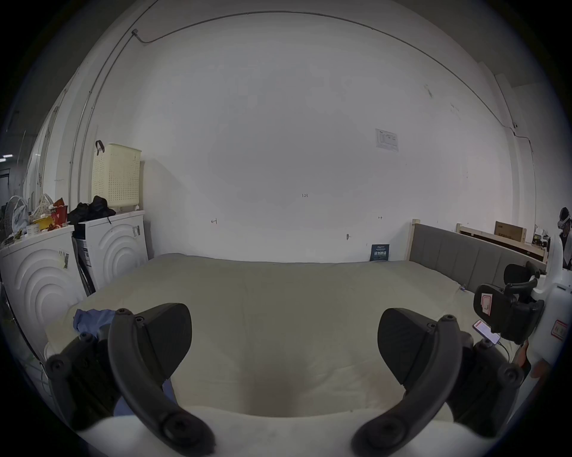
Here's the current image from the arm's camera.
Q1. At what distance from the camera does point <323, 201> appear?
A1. I'd estimate 45.0 in.

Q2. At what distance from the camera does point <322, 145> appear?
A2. I'd estimate 42.5 in.

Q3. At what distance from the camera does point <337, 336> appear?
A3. I'd estimate 18.1 in.

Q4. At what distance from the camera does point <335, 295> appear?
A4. I'd estimate 28.4 in.

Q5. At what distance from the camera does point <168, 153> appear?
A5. I'd estimate 41.0 in.

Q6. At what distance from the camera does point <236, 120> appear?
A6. I'd estimate 40.4 in.

